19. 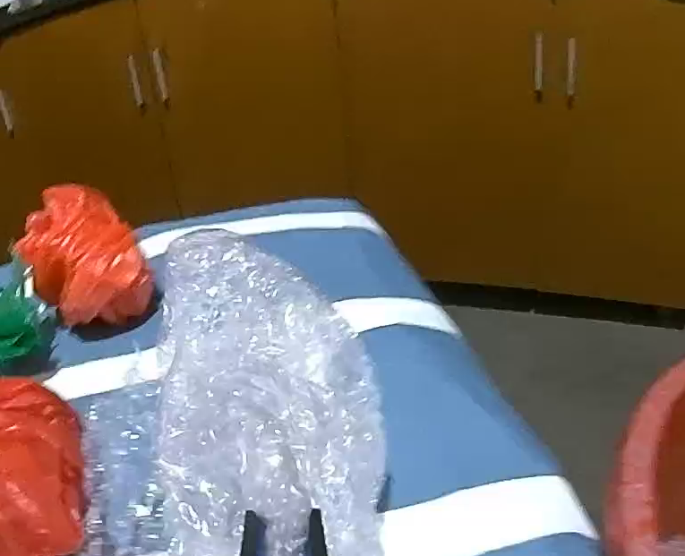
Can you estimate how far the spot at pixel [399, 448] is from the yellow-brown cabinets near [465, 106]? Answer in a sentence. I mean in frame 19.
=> Measured point to point, the yellow-brown cabinets near [465, 106] and the spot at pixel [399, 448] are 85.3 centimeters apart.
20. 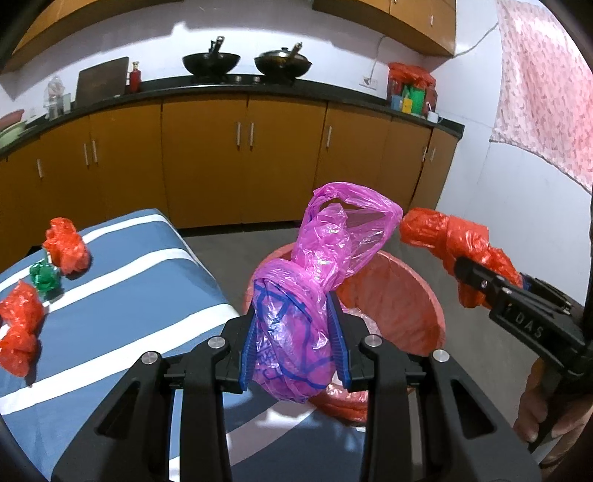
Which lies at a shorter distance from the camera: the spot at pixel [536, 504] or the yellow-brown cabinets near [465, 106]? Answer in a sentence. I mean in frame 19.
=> Of the spot at pixel [536, 504] and the yellow-brown cabinets near [465, 106], the camera is closer to the spot at pixel [536, 504].
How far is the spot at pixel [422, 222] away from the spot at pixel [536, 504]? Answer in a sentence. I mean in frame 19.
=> The spot at pixel [422, 222] and the spot at pixel [536, 504] sit about 92.5 centimeters from each other.
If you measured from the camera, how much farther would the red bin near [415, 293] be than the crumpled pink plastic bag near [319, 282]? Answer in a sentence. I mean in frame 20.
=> The depth of the red bin near [415, 293] minus the depth of the crumpled pink plastic bag near [319, 282] comes out to 20.9 centimeters.
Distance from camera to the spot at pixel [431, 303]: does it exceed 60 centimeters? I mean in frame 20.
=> nope
